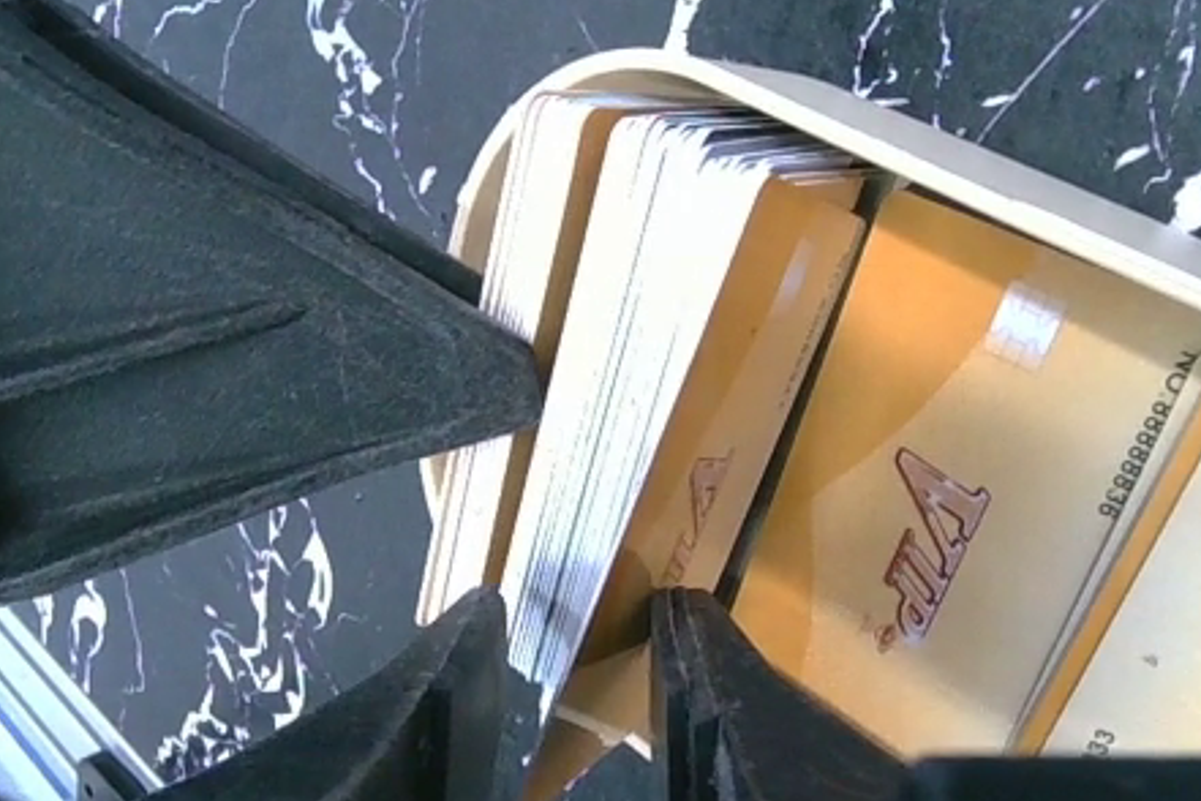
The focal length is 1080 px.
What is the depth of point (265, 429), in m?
0.14
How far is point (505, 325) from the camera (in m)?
0.15
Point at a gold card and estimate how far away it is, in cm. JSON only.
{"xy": [998, 385], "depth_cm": 15.1}
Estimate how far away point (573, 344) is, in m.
0.14
